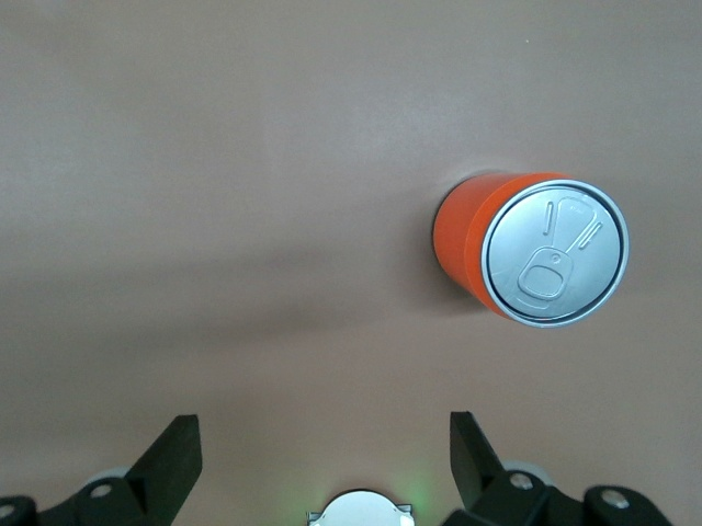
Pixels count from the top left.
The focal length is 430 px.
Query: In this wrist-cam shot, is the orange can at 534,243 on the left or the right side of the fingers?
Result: Easy: right.
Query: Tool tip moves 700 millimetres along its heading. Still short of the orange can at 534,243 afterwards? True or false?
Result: False.
